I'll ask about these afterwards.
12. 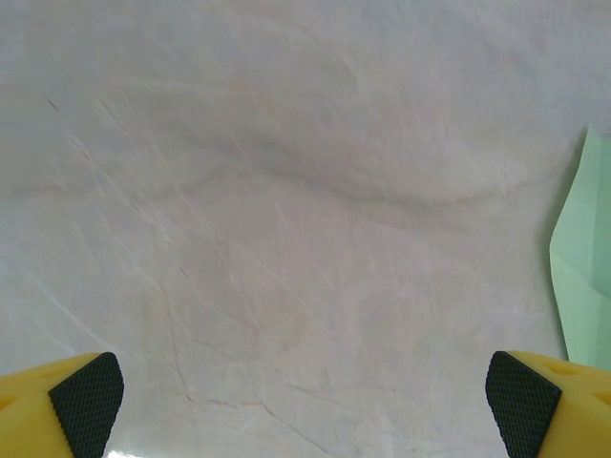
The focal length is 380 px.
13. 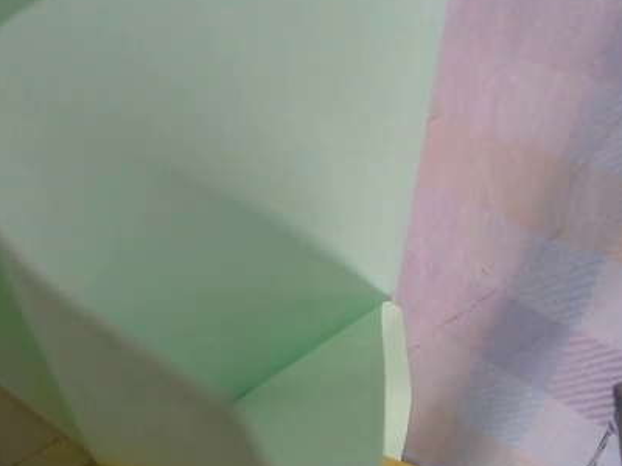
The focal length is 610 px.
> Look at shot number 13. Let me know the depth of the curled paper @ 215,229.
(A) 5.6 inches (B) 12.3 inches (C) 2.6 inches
C
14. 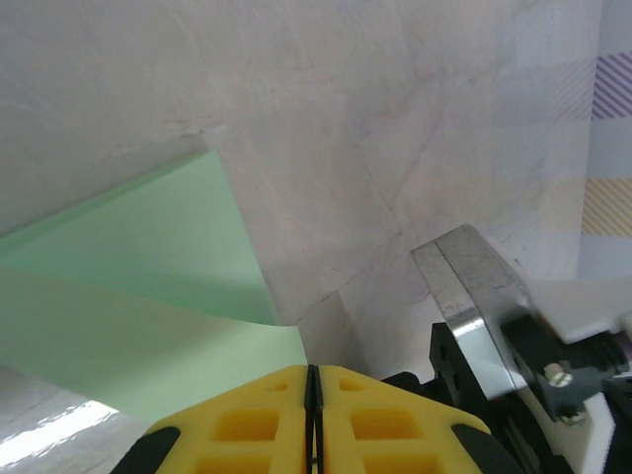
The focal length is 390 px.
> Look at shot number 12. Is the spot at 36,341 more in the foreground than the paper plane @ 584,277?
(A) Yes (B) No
A
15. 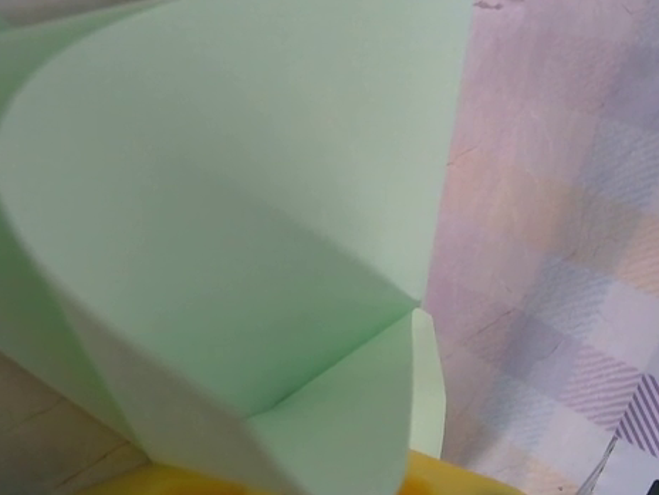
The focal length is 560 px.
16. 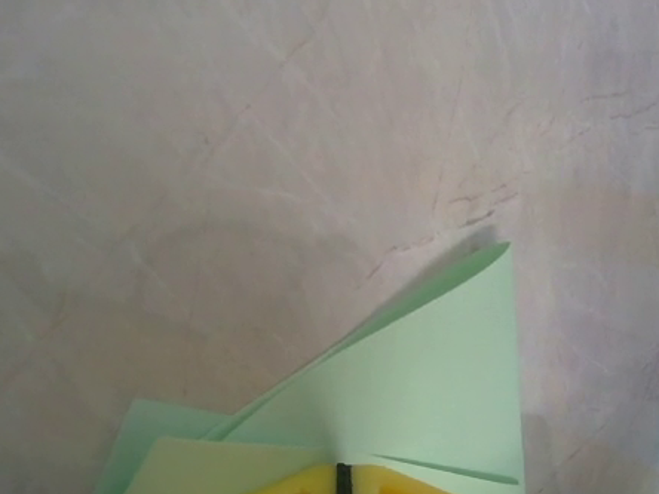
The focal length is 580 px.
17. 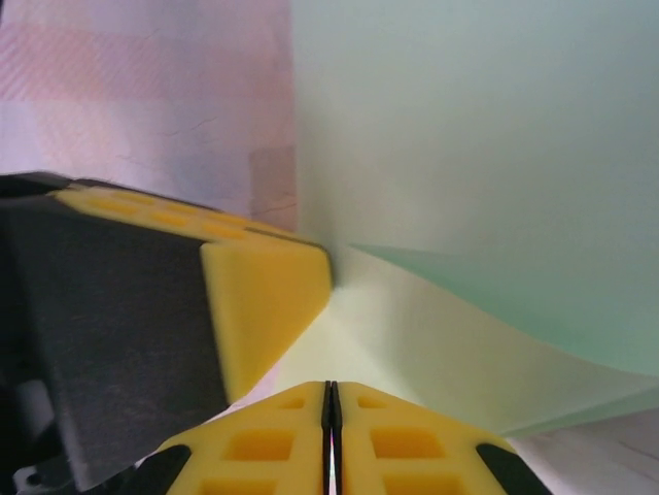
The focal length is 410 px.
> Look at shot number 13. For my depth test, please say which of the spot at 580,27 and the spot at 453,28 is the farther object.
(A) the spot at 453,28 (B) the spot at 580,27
B
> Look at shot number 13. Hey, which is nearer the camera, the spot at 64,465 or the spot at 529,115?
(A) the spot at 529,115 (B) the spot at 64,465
B
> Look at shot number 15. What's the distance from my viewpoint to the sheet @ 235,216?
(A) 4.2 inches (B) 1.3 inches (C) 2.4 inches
C
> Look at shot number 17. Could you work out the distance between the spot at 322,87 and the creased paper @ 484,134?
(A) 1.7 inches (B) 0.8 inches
A
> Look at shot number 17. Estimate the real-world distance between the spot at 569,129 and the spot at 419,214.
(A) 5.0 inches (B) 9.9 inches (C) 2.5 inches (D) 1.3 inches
D
